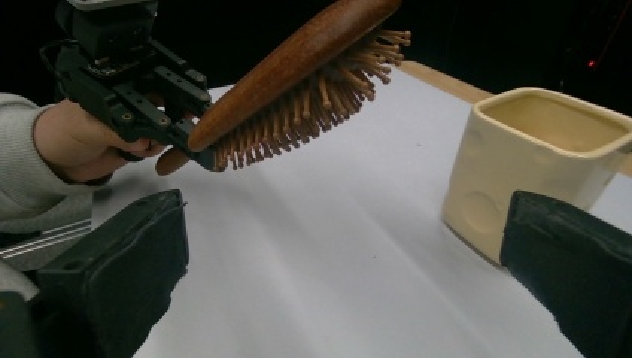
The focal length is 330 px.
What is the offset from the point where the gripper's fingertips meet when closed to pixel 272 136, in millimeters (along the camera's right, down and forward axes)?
(-30, -28, 49)

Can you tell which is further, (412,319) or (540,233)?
(412,319)

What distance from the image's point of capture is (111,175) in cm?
31.2

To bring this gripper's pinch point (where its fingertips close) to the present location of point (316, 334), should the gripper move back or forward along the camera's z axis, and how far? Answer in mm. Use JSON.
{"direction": "forward", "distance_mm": 101}

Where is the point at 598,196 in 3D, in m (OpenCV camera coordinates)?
(0.197, 0.012, 0.223)

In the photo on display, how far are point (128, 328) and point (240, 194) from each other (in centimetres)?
26.6

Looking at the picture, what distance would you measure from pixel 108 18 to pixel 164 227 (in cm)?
20.4

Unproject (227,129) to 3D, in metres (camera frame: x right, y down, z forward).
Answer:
(-0.045, -0.026, 0.167)

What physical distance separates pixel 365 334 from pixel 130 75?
0.806 feet

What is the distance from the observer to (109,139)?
24.0 cm

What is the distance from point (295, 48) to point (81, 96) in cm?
17.5

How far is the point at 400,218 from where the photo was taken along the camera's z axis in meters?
0.296

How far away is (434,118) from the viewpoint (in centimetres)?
44.5

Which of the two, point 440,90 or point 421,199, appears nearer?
point 421,199

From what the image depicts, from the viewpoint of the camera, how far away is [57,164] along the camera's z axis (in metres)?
0.264

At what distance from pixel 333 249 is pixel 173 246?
203 millimetres

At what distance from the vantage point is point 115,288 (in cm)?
6.0

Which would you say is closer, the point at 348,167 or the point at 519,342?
the point at 519,342

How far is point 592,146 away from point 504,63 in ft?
5.001

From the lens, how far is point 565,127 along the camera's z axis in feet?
0.790

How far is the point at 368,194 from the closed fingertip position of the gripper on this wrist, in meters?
0.215

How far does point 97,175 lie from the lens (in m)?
0.285

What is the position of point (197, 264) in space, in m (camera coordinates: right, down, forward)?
(-0.095, 0.069, 0.259)

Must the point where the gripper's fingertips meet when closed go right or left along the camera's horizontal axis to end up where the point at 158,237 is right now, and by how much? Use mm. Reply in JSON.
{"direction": "left", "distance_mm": 44}

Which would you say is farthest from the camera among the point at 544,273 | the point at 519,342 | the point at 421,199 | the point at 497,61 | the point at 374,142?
the point at 497,61

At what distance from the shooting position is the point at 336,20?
126 millimetres

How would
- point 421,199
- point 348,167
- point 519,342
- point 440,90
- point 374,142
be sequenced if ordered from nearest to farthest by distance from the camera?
point 519,342, point 421,199, point 348,167, point 374,142, point 440,90
